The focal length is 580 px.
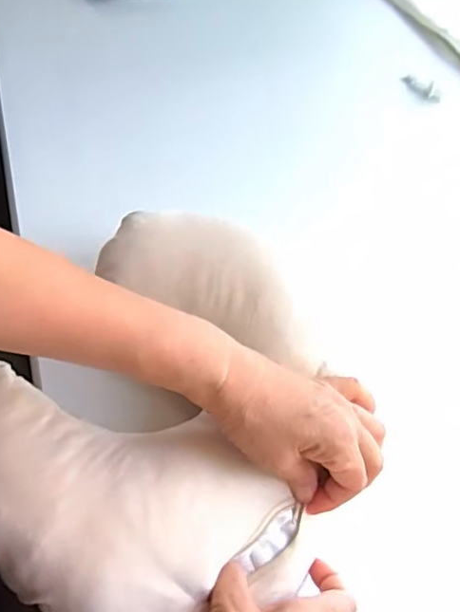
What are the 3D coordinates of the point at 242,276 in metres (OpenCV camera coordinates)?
(0.009, -0.022, 0.432)

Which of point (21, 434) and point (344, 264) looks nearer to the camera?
point (21, 434)

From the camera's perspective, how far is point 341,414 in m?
0.35

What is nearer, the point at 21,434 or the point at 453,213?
the point at 21,434

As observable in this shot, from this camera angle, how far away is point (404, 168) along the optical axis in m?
0.81

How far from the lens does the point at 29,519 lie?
1.061 feet

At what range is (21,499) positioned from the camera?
0.33m

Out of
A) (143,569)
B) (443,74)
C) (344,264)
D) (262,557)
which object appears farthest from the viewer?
(344,264)

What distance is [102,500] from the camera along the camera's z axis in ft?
1.09

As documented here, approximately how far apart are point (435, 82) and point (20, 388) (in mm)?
661

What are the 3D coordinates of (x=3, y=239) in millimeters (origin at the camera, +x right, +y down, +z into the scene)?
(-122, -36, 302)

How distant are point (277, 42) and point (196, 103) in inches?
6.66

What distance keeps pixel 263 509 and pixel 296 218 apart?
24.87 inches

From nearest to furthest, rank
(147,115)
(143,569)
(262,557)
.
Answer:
(143,569), (262,557), (147,115)

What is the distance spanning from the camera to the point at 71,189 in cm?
113.9

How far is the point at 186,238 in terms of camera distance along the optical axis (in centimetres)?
45.6

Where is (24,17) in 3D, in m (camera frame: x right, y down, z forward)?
(-0.327, -0.457, 0.896)

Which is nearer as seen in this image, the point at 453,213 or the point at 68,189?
the point at 453,213

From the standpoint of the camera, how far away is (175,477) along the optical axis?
1.151ft

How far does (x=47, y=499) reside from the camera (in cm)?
32.7

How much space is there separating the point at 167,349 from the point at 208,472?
0.09 metres

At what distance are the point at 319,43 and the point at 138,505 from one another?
82.4 cm

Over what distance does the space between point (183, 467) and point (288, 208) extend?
65.0 cm
